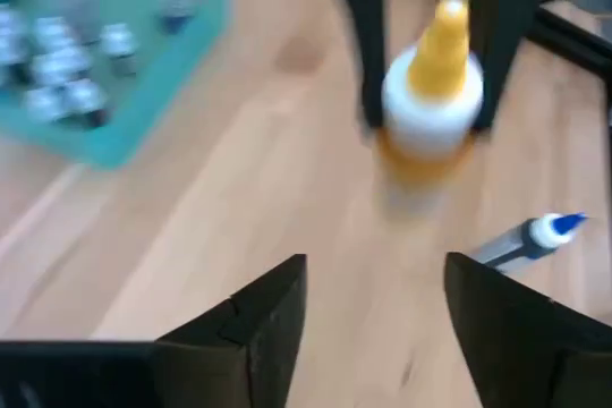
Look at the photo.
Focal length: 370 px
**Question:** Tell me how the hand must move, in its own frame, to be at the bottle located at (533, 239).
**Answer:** right by 15.6 cm, down by 7.7 cm, forward by 18.8 cm

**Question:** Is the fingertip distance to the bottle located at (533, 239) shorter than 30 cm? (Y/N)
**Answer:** Y

